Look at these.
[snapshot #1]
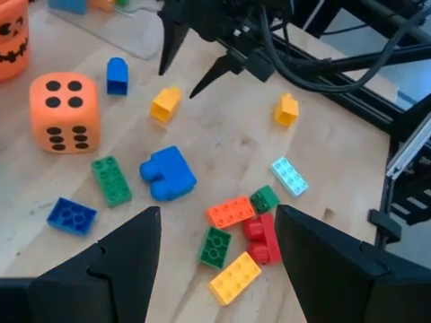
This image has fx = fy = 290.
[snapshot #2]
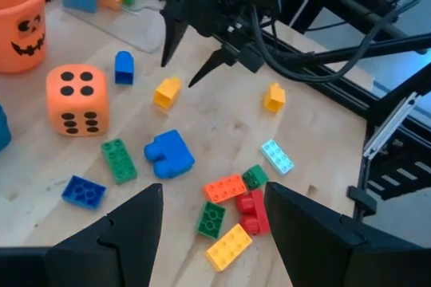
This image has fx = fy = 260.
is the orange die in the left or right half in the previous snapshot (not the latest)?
left
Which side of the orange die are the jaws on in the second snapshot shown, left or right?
right
